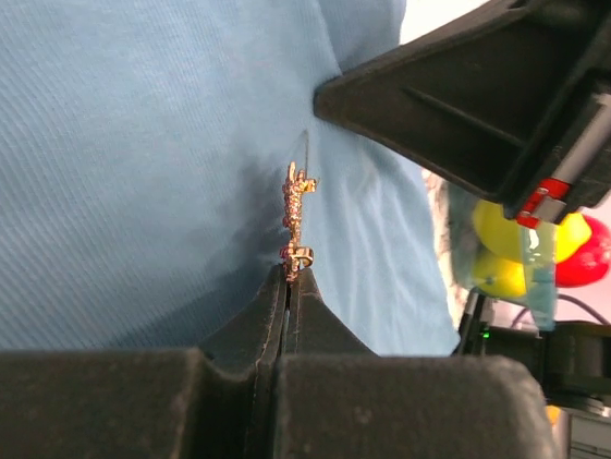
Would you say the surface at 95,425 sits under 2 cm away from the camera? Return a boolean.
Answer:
false
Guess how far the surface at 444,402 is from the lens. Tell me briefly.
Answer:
Measured from the camera, the surface at 444,402 is 3.1 cm away.
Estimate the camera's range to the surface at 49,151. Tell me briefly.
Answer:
Relative to the camera, the surface at 49,151 sits at a depth of 8.5 cm.
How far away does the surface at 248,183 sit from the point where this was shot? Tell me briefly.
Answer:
The distance between the lens and the surface at 248,183 is 13.9 cm.
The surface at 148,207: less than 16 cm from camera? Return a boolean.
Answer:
true
